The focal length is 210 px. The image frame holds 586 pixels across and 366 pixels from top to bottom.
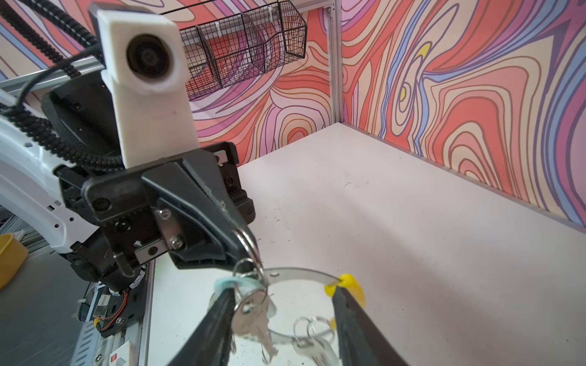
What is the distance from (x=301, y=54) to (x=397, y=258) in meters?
0.53

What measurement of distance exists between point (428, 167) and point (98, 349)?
0.77 m

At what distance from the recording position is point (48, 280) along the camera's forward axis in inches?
19.67

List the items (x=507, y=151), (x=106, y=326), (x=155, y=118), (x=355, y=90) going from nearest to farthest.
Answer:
(x=155, y=118) → (x=106, y=326) → (x=507, y=151) → (x=355, y=90)

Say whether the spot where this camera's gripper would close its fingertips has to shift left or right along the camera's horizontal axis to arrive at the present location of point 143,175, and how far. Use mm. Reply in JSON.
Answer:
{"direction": "left", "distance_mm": 78}

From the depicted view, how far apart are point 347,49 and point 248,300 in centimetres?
80.7

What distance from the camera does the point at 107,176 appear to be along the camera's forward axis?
11.7 centimetres

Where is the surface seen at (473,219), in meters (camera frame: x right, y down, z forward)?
(0.370, 0.066, 0.392)

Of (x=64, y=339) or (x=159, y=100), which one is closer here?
(x=159, y=100)

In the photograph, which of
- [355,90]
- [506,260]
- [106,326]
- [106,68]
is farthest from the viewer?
[355,90]

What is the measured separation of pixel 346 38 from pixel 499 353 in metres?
0.78

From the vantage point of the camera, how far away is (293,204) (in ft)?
1.71

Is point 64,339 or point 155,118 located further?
point 64,339

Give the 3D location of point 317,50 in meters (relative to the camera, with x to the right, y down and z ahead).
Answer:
(0.128, -0.430, 0.712)

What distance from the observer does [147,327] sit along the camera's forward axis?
365 mm

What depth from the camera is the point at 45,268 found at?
537 millimetres

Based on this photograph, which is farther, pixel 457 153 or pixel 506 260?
pixel 457 153

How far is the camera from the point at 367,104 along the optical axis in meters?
0.71

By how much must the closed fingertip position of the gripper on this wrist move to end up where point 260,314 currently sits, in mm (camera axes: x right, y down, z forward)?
(-9, 8, 2)

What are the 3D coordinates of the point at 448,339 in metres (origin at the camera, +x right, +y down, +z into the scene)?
(0.222, 0.194, 0.270)

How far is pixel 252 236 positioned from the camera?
9.1 cm

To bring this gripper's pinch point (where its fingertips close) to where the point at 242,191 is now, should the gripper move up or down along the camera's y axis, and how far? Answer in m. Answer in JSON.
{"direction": "up", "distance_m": 0.043}

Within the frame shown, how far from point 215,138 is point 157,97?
603 millimetres

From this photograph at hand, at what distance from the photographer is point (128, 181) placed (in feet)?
0.39

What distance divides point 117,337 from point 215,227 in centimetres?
44.0

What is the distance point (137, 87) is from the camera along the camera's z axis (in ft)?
0.35

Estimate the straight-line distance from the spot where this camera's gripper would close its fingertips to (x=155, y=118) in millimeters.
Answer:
123
